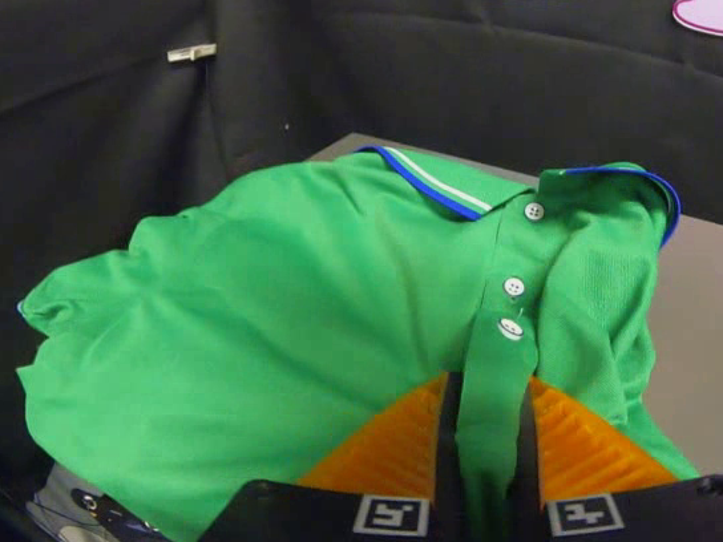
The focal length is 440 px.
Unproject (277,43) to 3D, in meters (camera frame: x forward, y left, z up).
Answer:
(0.825, 0.221, 0.547)

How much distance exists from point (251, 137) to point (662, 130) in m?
0.884

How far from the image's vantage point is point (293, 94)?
0.911 m

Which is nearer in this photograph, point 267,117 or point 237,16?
point 237,16

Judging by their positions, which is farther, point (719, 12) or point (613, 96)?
point (613, 96)

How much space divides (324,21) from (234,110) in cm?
31.9

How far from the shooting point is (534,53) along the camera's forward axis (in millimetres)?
595

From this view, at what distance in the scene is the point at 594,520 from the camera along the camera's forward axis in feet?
0.208

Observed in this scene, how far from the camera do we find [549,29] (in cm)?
55.2

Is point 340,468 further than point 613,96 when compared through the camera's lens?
No

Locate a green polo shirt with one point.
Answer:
(257, 336)

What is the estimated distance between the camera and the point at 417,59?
70.6cm

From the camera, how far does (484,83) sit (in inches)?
26.79

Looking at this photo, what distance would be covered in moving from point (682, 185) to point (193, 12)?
1.091m

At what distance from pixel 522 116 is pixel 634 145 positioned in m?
0.215

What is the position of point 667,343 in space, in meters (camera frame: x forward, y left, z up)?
(0.186, -0.155, -0.051)

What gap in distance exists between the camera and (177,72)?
31.48 inches

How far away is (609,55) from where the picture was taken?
532 millimetres

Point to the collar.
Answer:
[481, 187]

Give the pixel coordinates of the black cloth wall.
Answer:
(71,59)
